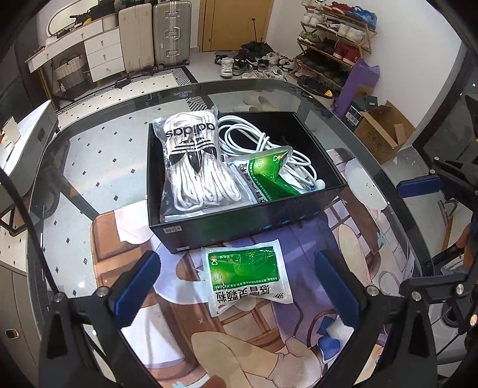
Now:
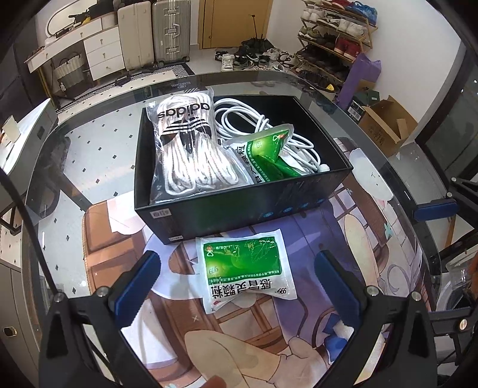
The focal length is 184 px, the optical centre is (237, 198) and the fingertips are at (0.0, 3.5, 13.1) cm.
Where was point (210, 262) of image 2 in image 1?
[215, 270]
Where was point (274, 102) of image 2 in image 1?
[274, 117]
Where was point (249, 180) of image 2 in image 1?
[251, 197]
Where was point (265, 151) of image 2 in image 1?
[266, 170]
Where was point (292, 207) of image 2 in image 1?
[290, 219]
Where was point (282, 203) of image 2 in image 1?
[280, 216]
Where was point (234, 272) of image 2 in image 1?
[236, 279]
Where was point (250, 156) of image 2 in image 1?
[252, 174]
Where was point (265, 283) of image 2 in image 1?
[264, 289]
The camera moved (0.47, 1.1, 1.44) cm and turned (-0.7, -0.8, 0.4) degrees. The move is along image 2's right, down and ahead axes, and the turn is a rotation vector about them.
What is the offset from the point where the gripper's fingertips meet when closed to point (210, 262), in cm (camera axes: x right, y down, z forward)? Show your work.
In image 1: (215, 270)
Lens distortion: small
Corrected for the turn = (215, 270) rotated by (0.7, 0.8, -0.4) degrees = (218, 267)
Shift in x = 218 - 210 = 8 px, too small to triangulate
Estimated depth ≈ 15.2 cm
Right of the camera ≈ -2.3 cm
Down from the camera ≈ 5.6 cm
From the fingertips = (right, down, depth) - fingertips = (-2.3, 5.6, 15.2) - (0.0, 3.5, 13.1) = (-2.3, 2.1, 2.1) cm
Is that point where the fingertips would close? no
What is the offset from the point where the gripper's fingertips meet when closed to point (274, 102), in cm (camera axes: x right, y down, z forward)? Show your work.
In image 1: (274, 117)
Lens distortion: too large to triangulate
Estimated depth ≈ 19.1 cm
Right of the camera ≈ 4.3 cm
Down from the camera ≈ -11.2 cm
From the fingertips = (right, down, depth) - fingertips = (4.3, -11.2, 19.1) - (0.0, 3.5, 13.1) = (4.3, -14.7, 6.0) cm
Is that point where the fingertips would close? no
